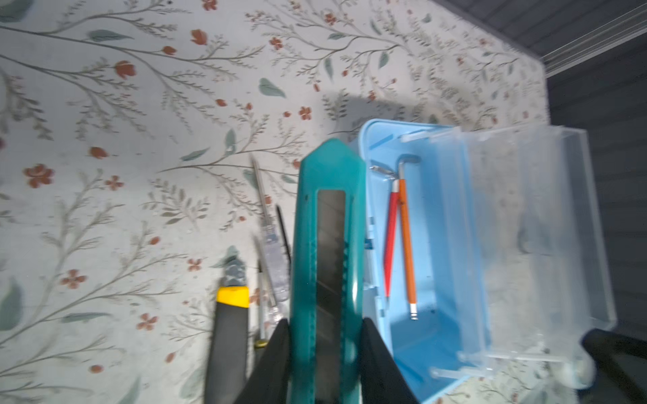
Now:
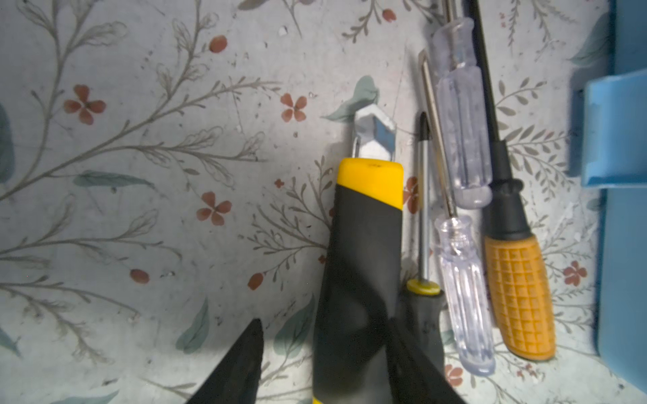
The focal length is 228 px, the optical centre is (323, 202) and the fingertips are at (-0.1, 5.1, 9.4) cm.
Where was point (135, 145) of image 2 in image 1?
[102, 295]
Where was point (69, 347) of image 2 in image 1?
out of view
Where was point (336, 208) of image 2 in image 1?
[215, 312]
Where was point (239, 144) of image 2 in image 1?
[163, 286]
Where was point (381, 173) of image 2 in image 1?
[237, 292]
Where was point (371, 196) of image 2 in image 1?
[232, 304]
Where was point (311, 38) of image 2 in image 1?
[203, 232]
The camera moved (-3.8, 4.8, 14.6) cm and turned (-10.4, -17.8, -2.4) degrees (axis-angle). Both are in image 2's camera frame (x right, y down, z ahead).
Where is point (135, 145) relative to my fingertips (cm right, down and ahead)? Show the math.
Same point in image 1: (102, 295)
Lens distortion: small, but non-square pixels can throw off triangulation
Estimated depth ≈ 9.5 cm
Right of the camera ≈ -7.9 cm
Down from the camera ≈ -2.2 cm
Offset = (right, down, depth) − fingertips = (-7.9, -2.2, 9.5) − (-0.1, 5.1, 9.4) = (-7.8, -7.3, 0.1) cm
Would closing now pinch that exact spot? no
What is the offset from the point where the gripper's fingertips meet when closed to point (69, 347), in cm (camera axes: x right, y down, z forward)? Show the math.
Same point in image 1: out of view, so can't triangulate
Estimated depth ≈ 9.9 cm
Right of the camera ≈ -11.1 cm
Down from the camera ≈ 5.9 cm
Offset = (right, down, depth) − fingertips = (-11.1, 5.9, 9.9) − (-0.1, 5.1, 9.4) = (-11.0, 0.8, 0.5) cm
Would closing now pinch that exact spot? no
